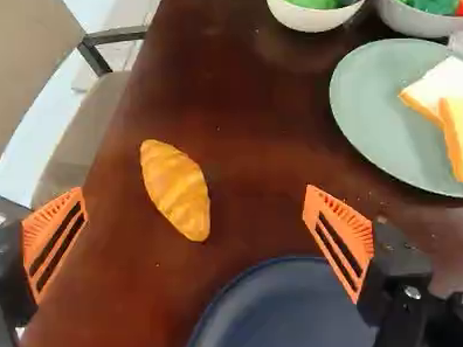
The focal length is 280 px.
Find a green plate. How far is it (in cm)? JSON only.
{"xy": [372, 109], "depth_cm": 38.6}
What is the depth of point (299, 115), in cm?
39.7
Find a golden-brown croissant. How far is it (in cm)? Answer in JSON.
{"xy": [175, 188], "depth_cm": 31.0}
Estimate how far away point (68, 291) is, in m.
0.299
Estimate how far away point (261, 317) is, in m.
0.269
